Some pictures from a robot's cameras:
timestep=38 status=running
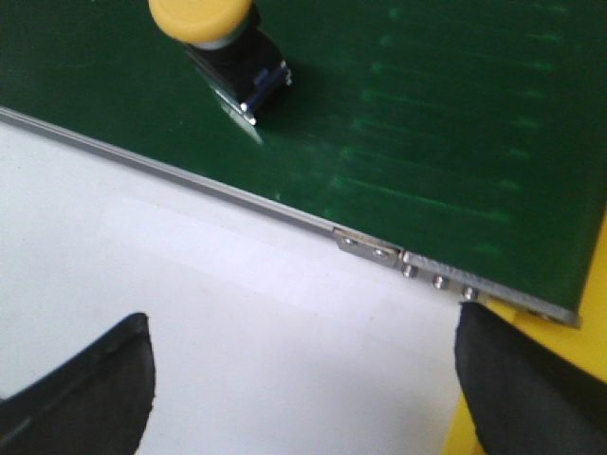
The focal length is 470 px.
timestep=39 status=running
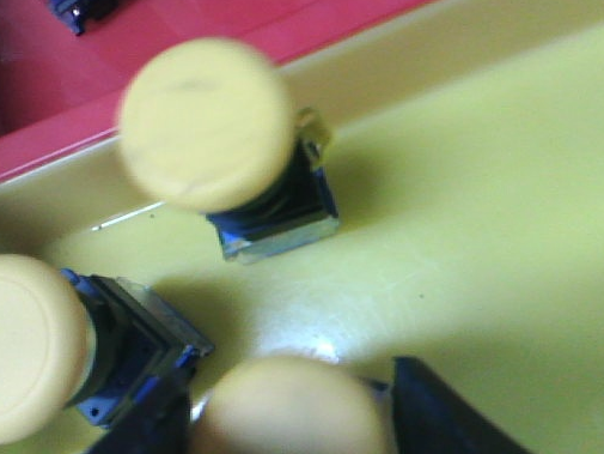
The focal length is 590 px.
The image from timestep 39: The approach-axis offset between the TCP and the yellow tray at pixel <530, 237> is 7.0 cm.
